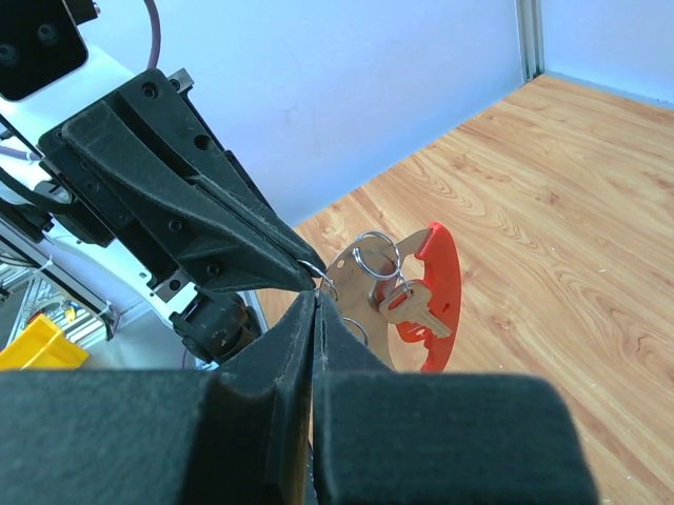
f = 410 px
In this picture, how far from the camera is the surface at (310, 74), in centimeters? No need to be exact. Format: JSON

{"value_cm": 72}

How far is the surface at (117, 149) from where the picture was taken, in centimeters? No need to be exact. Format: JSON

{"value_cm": 17}

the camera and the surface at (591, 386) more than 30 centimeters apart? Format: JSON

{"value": true}

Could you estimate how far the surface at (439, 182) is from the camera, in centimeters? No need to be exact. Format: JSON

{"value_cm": 72}

